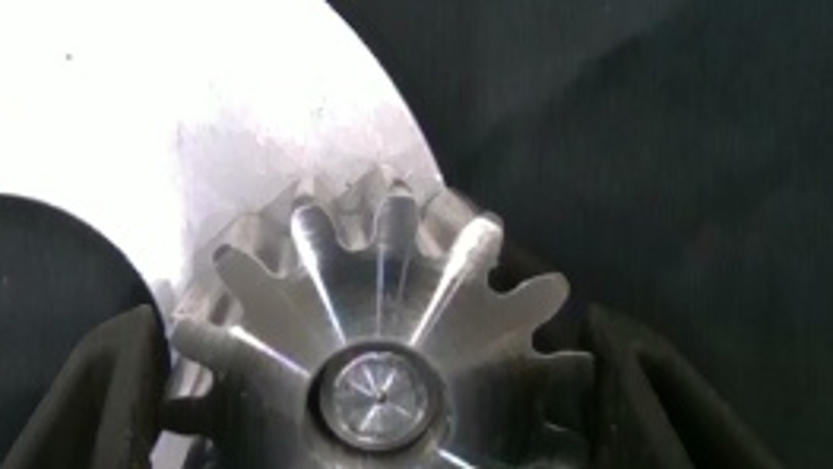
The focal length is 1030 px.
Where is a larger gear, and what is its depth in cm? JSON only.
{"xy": [375, 419], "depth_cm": 10.9}
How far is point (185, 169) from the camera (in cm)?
14.0
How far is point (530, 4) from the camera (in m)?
0.137
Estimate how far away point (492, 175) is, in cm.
14.3
